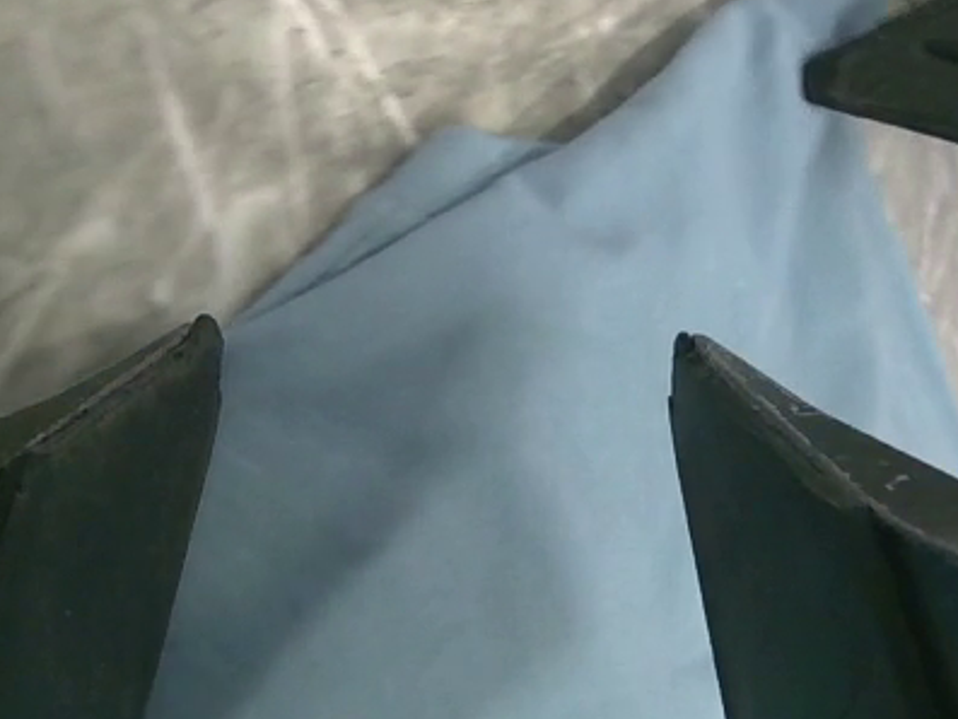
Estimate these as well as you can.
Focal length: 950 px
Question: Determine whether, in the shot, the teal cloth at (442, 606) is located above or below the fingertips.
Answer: Below.

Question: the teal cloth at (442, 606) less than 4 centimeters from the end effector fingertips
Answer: No.

